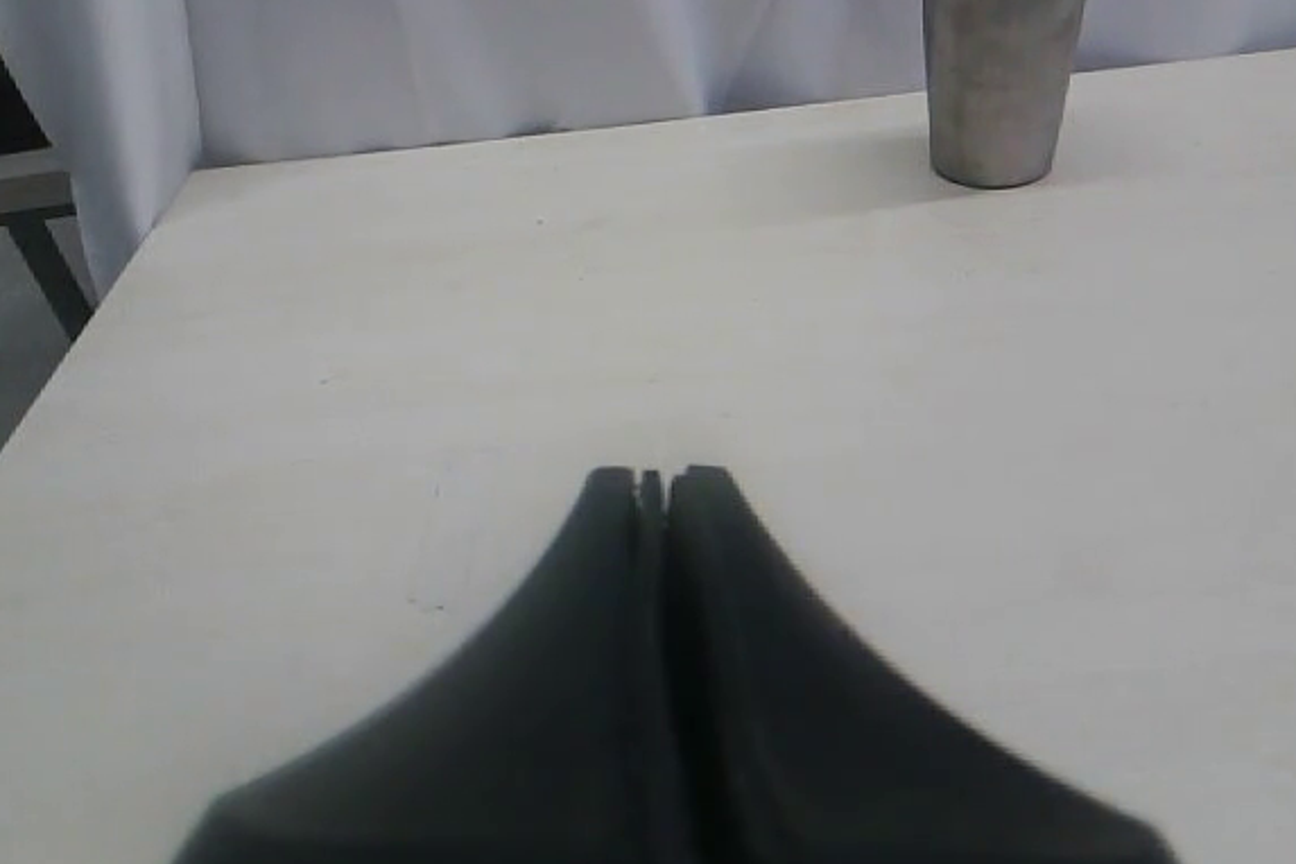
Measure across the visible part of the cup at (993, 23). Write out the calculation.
Real size ~ 7.2 cm
Edges: (925, 27), (1083, 18)
Size in the image = sqrt((1083 - 925)**2 + (27 - 18)**2) = 158 px
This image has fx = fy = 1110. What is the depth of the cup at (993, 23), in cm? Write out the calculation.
Depth = focal length * real size / size in the image = 1110 * 7.2 / 158 = 50.6 cm
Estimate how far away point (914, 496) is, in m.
0.389
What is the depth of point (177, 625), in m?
0.371
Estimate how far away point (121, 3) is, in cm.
57.9
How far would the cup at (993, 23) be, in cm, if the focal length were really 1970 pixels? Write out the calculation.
Depth = focal length * real size / size in the image = 1970 * 7.2 / 158 = 89.8 cm
